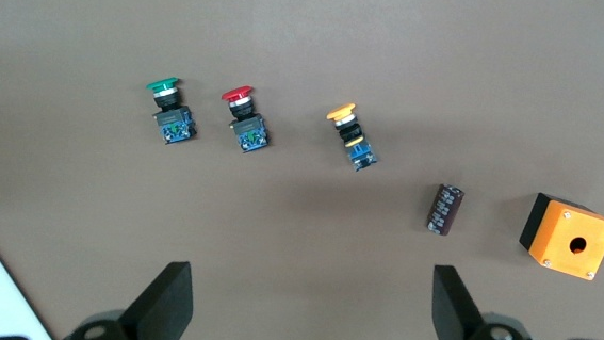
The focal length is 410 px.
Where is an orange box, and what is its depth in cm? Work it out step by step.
Position in the image: (565, 236)
Endpoints: (552, 269), (579, 206)
Span in pixels = √((579 − 552)² + (269 − 206)²) = 69 px
True span ≈ 8.4 cm
Distance = focal length × true span / span in pixels = 410 × 8.4 / 69 = 49.9 cm
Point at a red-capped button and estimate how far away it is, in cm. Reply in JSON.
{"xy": [232, 96], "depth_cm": 49.9}
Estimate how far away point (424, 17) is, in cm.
51.1
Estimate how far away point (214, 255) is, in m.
0.57
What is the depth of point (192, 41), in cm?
51.7
